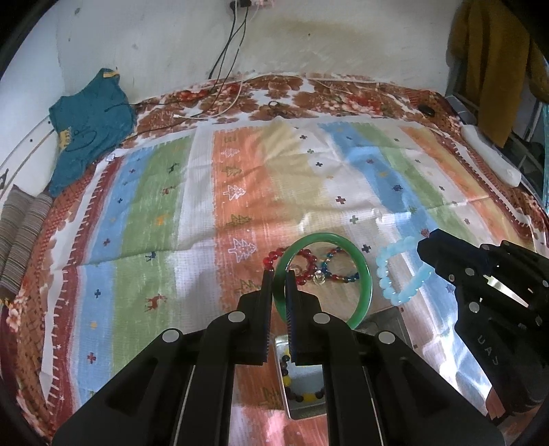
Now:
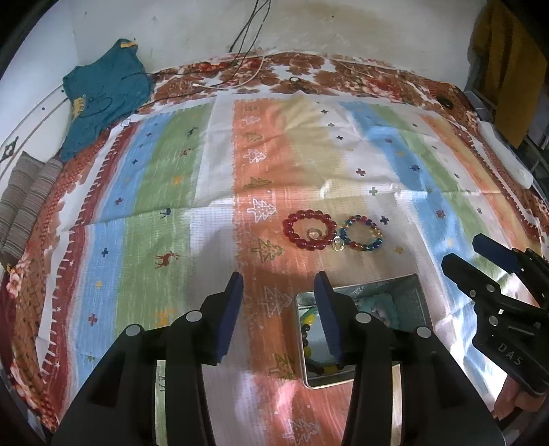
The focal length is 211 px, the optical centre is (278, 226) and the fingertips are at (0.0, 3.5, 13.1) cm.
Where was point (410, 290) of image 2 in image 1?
[392, 320]
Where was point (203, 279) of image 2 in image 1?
[190, 323]
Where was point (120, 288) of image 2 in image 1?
[114, 330]
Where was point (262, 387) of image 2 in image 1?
[252, 418]
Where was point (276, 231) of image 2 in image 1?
[257, 271]
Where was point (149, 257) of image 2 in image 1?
[138, 300]
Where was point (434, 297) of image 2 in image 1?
[420, 322]
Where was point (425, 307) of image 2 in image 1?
[407, 336]
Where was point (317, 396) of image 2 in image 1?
[306, 424]
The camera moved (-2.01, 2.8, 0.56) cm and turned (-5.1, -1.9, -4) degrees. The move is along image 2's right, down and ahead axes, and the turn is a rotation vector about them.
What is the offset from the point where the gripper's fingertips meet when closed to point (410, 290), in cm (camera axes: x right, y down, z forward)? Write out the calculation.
Same point in image 1: (392, 320)
Lens distortion: too large to triangulate
Estimated depth ≈ 19.8 cm
Right of the camera ≈ 15.0 cm
Down from the camera ≈ 7.3 cm
From the fingertips = (right, down, depth) − fingertips = (15.0, 7.3, 19.8) − (0.0, 3.5, 13.1) = (15.0, 3.8, 6.7) cm
Between the fingers? no
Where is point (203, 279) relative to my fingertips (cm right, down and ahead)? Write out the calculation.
Same point in image 1: (190, 323)
Lens distortion: too large to triangulate
Estimated depth ≈ 24.5 cm
Right of the camera ≈ -9.3 cm
Down from the camera ≈ 6.7 cm
From the fingertips = (right, down, depth) − fingertips = (-9.3, 6.7, 24.5) − (0.0, 3.5, 13.1) = (-9.3, 3.2, 11.4) cm
Between the fingers? no
